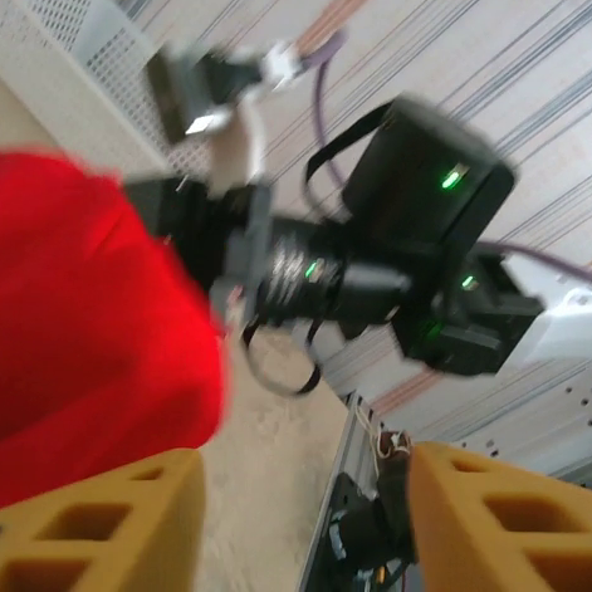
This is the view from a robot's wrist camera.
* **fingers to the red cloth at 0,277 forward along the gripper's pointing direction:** 8.4 centimetres
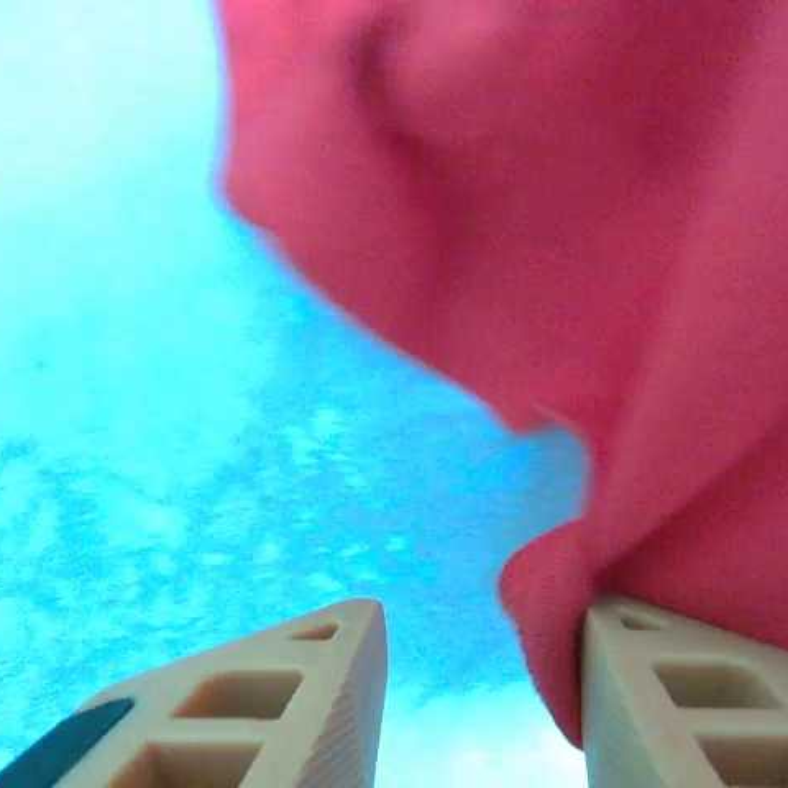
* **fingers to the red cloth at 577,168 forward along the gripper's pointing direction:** 7.4 centimetres
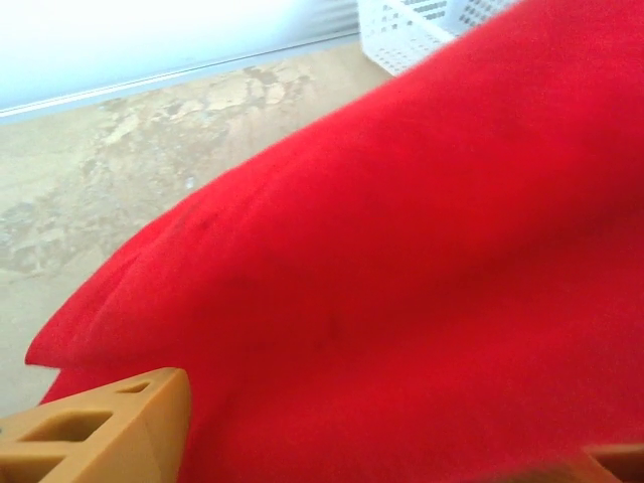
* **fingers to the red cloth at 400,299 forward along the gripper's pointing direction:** 1.5 centimetres
